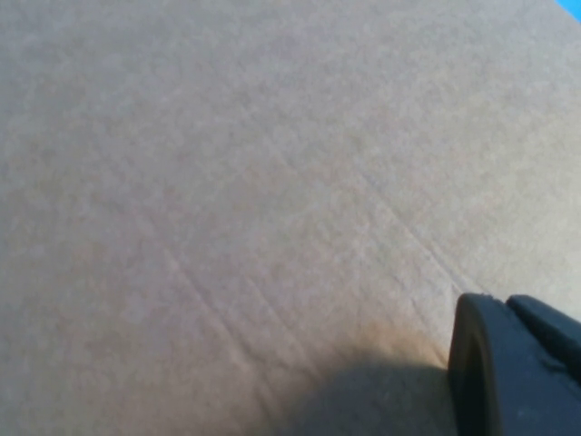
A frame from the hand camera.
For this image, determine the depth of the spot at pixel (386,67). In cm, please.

It's roughly 18.6 centimetres from the lens.

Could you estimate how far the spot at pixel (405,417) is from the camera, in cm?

Roughly 11.8 centimetres.

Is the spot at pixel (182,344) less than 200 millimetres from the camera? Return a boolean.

true

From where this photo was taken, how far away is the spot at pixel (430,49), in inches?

Its depth is about 7.9 inches.

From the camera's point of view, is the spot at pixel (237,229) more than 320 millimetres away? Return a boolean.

false

